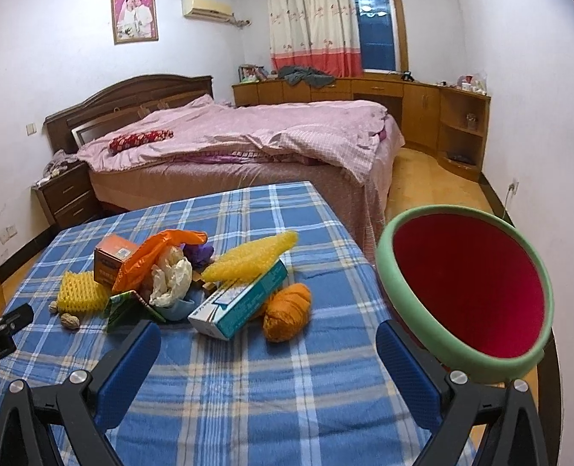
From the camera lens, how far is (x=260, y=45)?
10.342 feet

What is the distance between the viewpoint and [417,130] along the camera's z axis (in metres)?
2.52

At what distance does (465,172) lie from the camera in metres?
1.97

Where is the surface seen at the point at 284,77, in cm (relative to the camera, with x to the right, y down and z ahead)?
(0.0, -204.3, 300.4)

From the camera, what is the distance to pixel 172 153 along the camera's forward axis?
113.4cm

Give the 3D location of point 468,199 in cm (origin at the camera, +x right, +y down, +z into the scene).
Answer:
(139.2, -27.1, 163.8)

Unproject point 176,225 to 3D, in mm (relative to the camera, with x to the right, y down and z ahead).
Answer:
(-178, -13, 397)

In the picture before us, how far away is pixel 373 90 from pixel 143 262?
315.5cm

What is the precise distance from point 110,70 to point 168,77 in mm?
699

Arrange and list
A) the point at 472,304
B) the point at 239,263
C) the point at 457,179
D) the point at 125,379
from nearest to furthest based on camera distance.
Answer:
the point at 125,379 < the point at 239,263 < the point at 472,304 < the point at 457,179

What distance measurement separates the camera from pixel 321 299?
0.24m

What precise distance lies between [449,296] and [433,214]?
0.516 feet

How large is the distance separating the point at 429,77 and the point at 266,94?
2159 mm

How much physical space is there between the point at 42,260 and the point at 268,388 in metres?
0.49

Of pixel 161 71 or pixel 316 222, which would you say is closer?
pixel 316 222

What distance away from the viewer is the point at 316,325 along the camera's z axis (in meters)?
0.22

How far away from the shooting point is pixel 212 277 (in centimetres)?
24.6

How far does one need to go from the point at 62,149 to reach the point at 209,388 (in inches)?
91.49

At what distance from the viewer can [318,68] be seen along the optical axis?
297.9 cm

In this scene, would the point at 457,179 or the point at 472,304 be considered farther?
the point at 457,179

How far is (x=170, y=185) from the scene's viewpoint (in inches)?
45.31

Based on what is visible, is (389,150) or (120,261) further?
(389,150)

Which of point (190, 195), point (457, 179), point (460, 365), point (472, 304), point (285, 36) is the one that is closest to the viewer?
point (460, 365)
